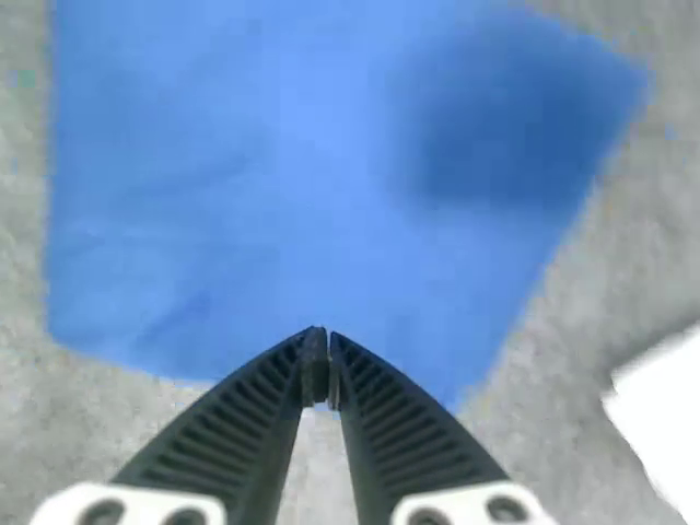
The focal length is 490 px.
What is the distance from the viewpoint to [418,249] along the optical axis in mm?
196

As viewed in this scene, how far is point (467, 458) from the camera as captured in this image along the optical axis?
0.086 m

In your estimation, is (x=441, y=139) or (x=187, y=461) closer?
(x=187, y=461)

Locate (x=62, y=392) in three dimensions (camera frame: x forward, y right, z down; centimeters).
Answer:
(22.3, -13.4, 5.8)

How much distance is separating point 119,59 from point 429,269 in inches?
5.38

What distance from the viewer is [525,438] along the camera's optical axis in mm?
228

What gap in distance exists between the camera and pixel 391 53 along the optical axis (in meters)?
0.171

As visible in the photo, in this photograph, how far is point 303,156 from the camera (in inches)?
7.24

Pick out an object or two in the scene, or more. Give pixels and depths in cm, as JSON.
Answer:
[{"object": "white shirt", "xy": [663, 428], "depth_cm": 20.0}]

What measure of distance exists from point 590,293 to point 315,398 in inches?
5.28

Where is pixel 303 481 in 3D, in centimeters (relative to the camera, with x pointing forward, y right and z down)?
(24.0, -2.8, 10.6)

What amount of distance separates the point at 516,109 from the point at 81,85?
0.510 feet

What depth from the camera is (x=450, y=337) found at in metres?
0.210

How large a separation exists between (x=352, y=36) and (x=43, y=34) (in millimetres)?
107

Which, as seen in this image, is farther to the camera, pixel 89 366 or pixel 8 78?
pixel 89 366

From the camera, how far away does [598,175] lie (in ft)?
0.606

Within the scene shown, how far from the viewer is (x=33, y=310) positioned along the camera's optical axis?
0.686 feet

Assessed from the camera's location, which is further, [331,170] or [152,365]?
[152,365]
